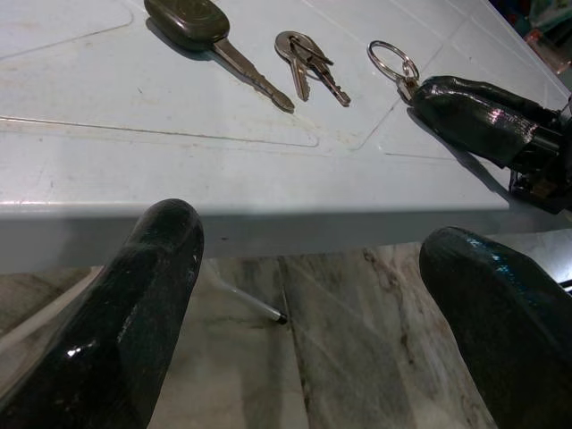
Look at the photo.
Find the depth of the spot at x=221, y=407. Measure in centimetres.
around 79.7 cm
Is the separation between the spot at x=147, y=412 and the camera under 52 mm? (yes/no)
no
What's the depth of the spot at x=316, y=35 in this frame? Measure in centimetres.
around 22.5 cm
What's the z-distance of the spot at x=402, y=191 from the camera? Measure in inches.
around 7.0 in
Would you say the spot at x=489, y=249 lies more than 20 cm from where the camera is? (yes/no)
no
